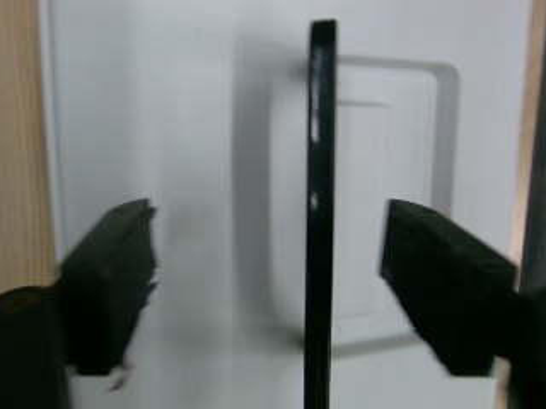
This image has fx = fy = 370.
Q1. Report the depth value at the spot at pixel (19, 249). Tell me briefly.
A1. 0.227 m from the camera.

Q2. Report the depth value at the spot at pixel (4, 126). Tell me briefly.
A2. 0.215 m from the camera.

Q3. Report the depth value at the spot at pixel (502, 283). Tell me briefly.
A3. 0.071 m from the camera.

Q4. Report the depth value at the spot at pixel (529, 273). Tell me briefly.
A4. 1.233 m from the camera.

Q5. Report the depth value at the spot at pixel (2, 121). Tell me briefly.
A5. 0.215 m from the camera.

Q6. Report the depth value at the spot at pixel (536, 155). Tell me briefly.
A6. 1.172 m from the camera.

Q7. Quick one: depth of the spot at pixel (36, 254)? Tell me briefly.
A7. 0.231 m, roughly.

